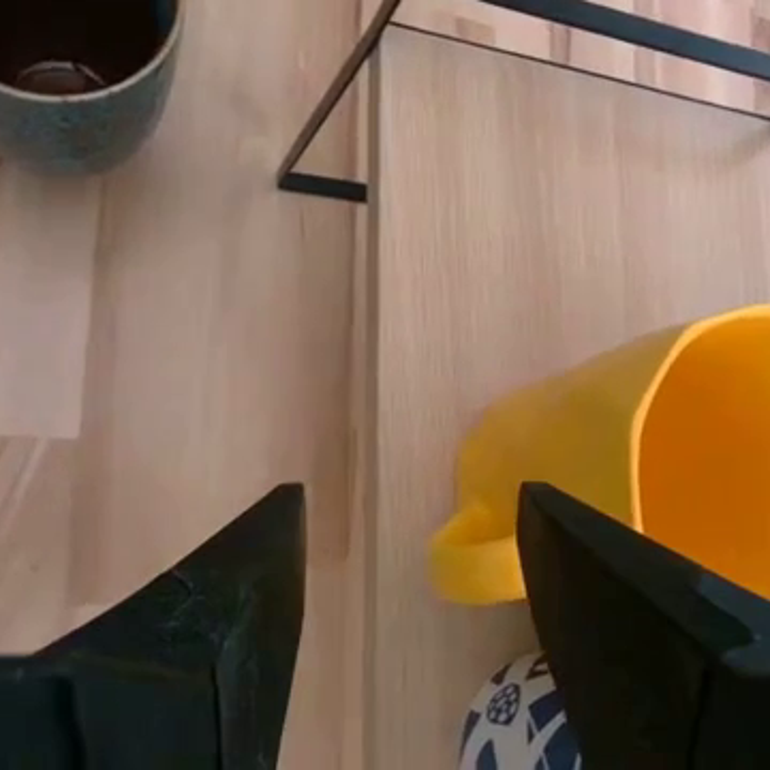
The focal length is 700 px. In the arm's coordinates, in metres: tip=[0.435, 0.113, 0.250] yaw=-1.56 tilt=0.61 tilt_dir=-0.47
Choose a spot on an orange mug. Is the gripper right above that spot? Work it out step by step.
Orange mug: at (745, 471)
Going straight down, the gripper lands at: (215, 507)
Error right in the image ≈ 0.131 m
Error up in the image ≈ 0.011 m
Image right, in the arm's axes = (cos(yaw), sin(yaw)) = (cos(-1.56), sin(-1.56)) = (0.011, -1.000)
Image up, in the arm's axes = (-sin(yaw), cos(yaw)) = (1.000, 0.011)
Move = error right * image right + error up * image up = 0.131 * (0.011, -1.000) + 0.011 * (1.000, 0.011) = (0.012, -0.131) m
New position = tip + move = (0.435, 0.113) + (0.012, -0.131) = (0.447, -0.018) m
Length of the move = sqrt(0.012^2 + (-0.131)^2) = 0.132 m
Lined up (within 0.02 m)? 0.132 >= 0.02, so no
